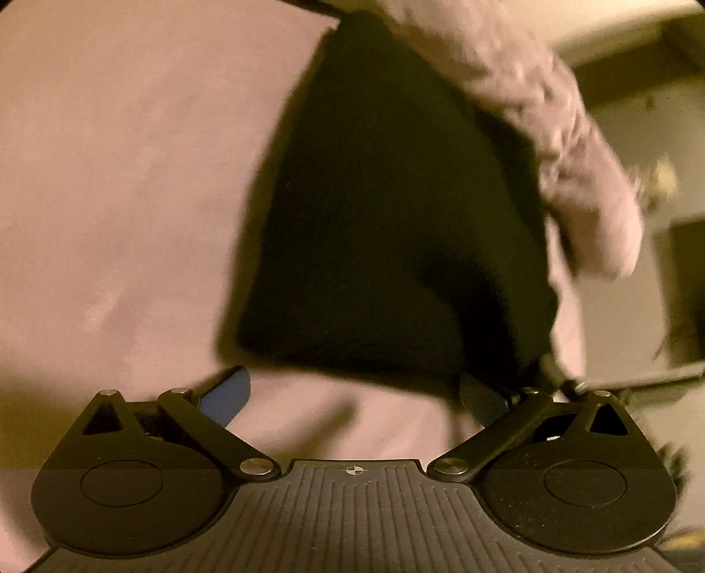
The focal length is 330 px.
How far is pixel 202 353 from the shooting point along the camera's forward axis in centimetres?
14.1

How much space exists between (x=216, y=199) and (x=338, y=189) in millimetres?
65

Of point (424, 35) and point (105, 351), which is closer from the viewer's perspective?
point (105, 351)

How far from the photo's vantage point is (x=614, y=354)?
1.391 meters

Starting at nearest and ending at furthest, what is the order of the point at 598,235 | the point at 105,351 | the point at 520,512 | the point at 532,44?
1. the point at 520,512
2. the point at 105,351
3. the point at 532,44
4. the point at 598,235

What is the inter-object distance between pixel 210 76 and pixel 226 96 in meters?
0.021

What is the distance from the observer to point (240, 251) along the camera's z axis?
163mm

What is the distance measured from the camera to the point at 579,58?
2.160 m

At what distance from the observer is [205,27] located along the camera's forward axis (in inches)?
6.46

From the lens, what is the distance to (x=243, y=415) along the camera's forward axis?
0.141 metres

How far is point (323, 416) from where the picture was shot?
0.165 m

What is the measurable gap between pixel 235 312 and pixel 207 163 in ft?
0.272

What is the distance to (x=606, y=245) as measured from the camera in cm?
46.9

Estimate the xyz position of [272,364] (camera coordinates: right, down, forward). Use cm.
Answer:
(-4.0, 3.5, 15.6)

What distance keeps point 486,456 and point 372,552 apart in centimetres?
3.6

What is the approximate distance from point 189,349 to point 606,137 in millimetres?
3050

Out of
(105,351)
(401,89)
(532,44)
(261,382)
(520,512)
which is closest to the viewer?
(520,512)

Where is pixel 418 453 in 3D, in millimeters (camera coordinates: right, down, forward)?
(43, 108, 200)

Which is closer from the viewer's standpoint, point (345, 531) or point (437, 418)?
point (345, 531)

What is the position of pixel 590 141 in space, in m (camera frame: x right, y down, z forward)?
(0.420, -0.268, 0.427)

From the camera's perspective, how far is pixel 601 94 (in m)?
1.997

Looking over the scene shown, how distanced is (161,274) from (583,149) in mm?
620

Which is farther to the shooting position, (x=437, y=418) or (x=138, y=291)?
(x=437, y=418)
